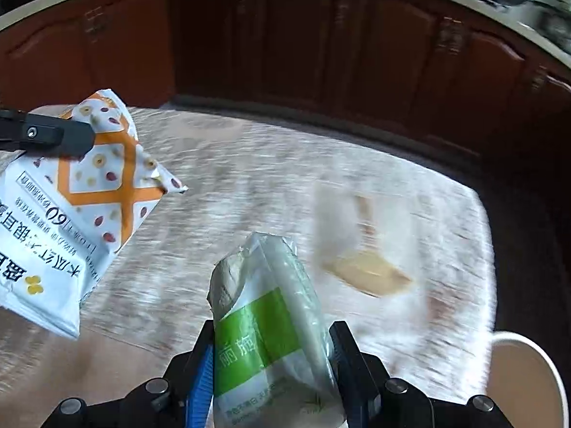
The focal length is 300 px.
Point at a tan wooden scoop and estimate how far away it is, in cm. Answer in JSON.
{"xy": [365, 270], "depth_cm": 23.4}
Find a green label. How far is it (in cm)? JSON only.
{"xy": [255, 335], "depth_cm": 9.2}
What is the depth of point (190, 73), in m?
1.23
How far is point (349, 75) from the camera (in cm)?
104.9
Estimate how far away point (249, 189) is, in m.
0.29
